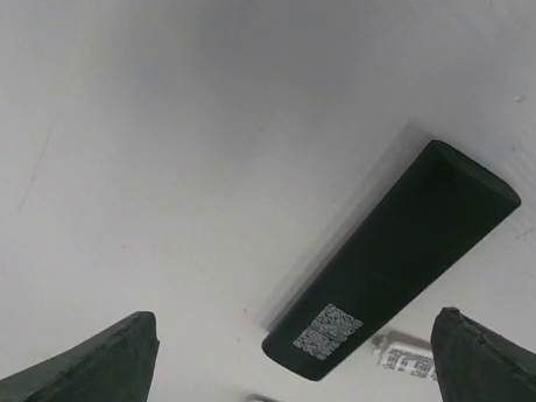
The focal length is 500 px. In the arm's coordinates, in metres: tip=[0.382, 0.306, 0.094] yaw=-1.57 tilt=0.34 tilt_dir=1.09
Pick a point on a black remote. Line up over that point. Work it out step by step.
Black remote: pixel (399, 253)
Spot straight below the gripper: (352, 184)
Offset right in the picture: about 0.024 m
Offset up in the picture: about -0.021 m
Picture right, in the arm's axes = (cos(yaw), sin(yaw)) = (cos(-1.57), sin(-1.57)) = (0.001, -1.000)
Picture up, in the arm's axes = (-sin(yaw), cos(yaw)) = (1.000, 0.001)
Move = offset right * picture right + offset up * picture up = 0.024 * (0.001, -1.000) + (-0.021) * (1.000, 0.001) = (-0.021, -0.024) m
Target = tip + move = (0.382, 0.306) + (-0.021, -0.024) = (0.361, 0.282) m
Distance to move = sqrt((-0.021)^2 + (-0.024)^2) = 0.032 m
Already lined up (within 0.02 m)? 0.032 >= 0.02, so no
